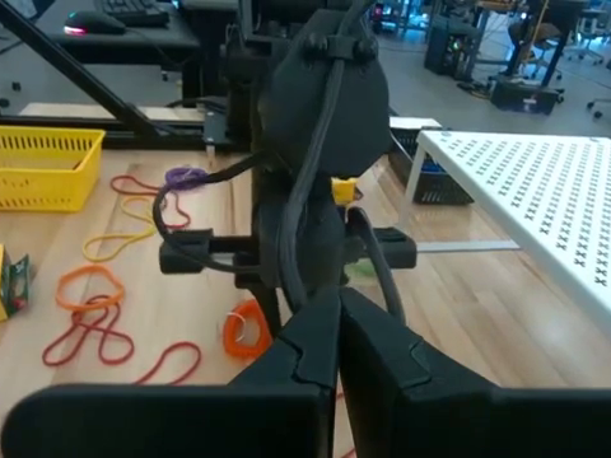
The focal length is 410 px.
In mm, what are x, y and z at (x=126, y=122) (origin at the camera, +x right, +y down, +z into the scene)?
(-257, -153, 591)

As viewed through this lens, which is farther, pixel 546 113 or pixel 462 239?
pixel 546 113

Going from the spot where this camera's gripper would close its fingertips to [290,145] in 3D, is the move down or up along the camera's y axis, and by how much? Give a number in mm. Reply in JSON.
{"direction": "up", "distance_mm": 59}

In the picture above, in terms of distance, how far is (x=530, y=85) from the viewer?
373.7 centimetres

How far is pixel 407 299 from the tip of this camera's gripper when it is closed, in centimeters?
30.7

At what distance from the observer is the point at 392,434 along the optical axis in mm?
61

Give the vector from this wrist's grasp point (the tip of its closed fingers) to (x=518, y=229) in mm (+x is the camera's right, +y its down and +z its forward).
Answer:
(129, -19, 160)

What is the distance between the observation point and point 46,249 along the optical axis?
0.403m

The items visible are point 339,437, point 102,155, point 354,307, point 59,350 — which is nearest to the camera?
point 354,307

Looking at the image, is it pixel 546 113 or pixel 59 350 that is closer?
pixel 59 350

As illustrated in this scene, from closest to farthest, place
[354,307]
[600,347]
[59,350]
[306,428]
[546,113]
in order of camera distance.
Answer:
[306,428], [354,307], [59,350], [600,347], [546,113]

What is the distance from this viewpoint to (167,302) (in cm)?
36.2

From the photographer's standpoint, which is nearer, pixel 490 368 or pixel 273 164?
pixel 273 164

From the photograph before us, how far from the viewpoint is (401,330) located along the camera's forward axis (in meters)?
0.079

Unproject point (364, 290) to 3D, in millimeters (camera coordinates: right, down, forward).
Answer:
(58, 60, 402)

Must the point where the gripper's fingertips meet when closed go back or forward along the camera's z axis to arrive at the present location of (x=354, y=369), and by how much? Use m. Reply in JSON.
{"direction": "back", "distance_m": 0.025}

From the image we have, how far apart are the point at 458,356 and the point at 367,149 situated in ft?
0.742

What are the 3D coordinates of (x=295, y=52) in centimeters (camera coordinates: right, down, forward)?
(-0.4, -8.3, 19.4)

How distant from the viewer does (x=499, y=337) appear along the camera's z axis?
37.1 centimetres

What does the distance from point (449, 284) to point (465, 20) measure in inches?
178.47

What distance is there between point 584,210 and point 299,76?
0.233 meters

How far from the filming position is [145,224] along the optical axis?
453 millimetres

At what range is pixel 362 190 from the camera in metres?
0.575

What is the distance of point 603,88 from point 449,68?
5.536 ft

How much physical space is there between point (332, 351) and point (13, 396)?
30.4cm

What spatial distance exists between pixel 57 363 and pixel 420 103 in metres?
3.735

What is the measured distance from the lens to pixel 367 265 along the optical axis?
431 mm
